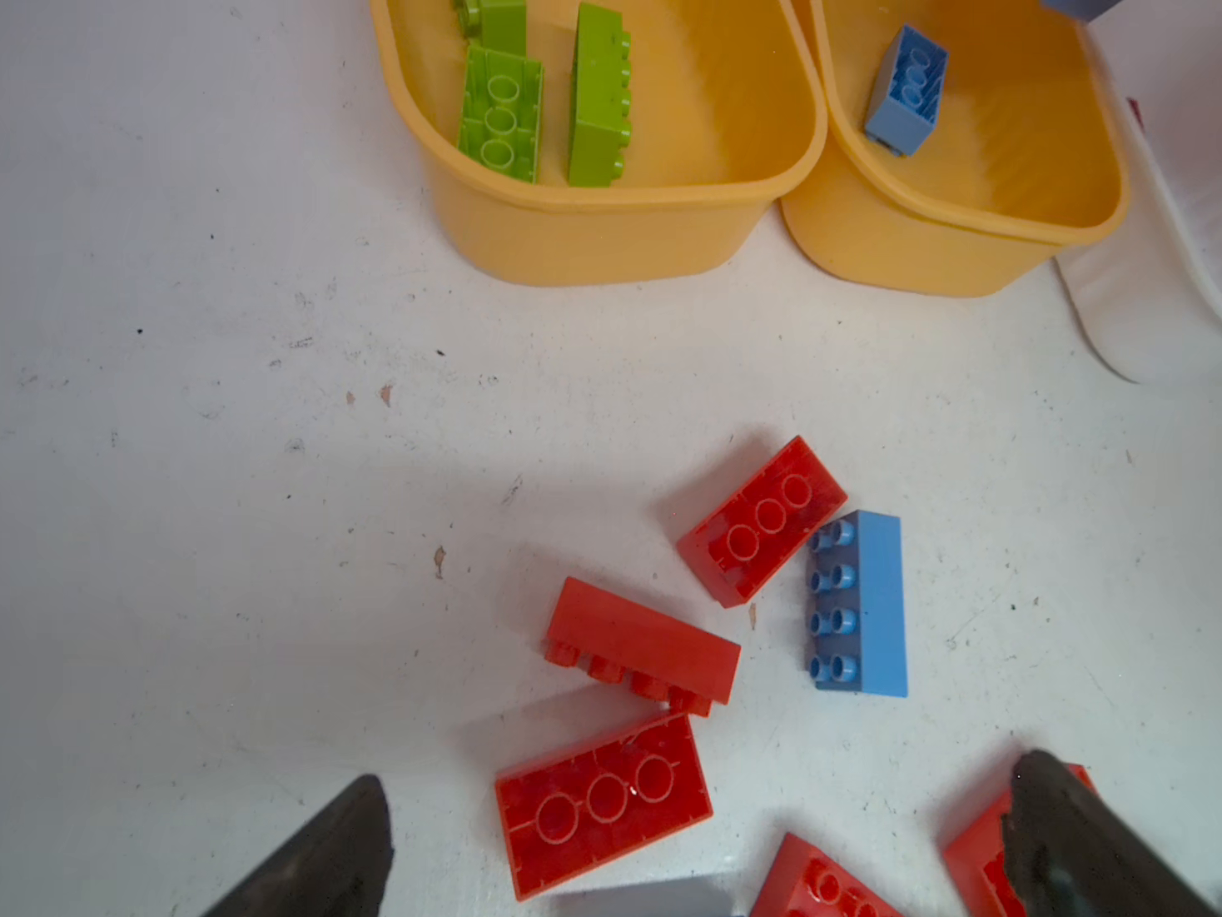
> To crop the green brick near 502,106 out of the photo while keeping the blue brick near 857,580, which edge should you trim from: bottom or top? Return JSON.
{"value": "top"}
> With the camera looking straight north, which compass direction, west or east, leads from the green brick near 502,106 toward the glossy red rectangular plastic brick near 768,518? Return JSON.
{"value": "east"}
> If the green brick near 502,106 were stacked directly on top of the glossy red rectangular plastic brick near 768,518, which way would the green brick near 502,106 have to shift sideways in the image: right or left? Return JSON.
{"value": "right"}
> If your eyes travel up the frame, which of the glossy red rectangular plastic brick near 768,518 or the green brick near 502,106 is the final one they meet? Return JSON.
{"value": "the green brick"}
